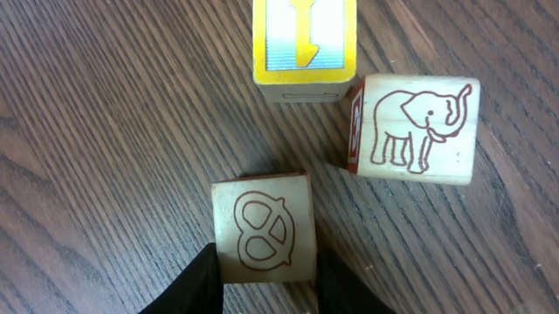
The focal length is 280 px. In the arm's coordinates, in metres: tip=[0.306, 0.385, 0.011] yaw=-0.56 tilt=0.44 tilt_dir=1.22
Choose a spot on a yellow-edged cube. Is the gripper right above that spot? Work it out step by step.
Yellow-edged cube: at (305, 39)
Spot straight below the gripper: (276, 259)
Offset right in the image ≈ 0.009 m
Offset up in the image ≈ 0.068 m
Image right, in the arm's axes = (cos(yaw), sin(yaw)) = (cos(-0.56), sin(-0.56)) = (0.847, -0.531)
Image up, in the arm's axes = (-sin(yaw), cos(yaw)) = (0.531, 0.847)
Move = offset right × image right + offset up × image up = 0.009 × (0.847, -0.531) + 0.068 × (0.531, 0.847) = (0.044, 0.053) m
Target = tip + move = (0.306, 0.385) + (0.044, 0.053) = (0.350, 0.438) m
Length of the move = √(0.044² + 0.053²) = 0.069 m
Lined up (within 0.02 m)? 0.069 ≥ 0.02, so no
